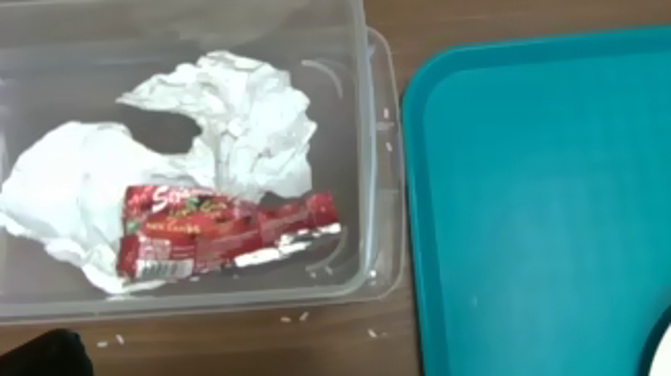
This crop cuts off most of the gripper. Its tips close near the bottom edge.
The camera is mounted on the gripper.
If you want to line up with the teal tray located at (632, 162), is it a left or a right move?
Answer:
To line up with the teal tray located at (632, 162), the gripper must shift right.
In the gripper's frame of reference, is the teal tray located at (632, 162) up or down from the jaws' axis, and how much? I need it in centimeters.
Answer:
The TCP, moving up or down in the tool frame to center on the teal tray located at (632, 162), needs to go 15.2cm down.
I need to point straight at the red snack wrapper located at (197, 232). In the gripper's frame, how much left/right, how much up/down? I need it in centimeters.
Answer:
Aligning the claw with the red snack wrapper located at (197, 232) in gripper coordinates takes 13.7cm left and 17.1cm down.
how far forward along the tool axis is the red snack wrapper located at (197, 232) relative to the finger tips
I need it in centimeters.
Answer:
Ignoring sideways offset, the red snack wrapper located at (197, 232) is ahead of the fingertips along the tool axis by 27.9cm.
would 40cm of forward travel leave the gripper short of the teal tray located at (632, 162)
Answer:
No
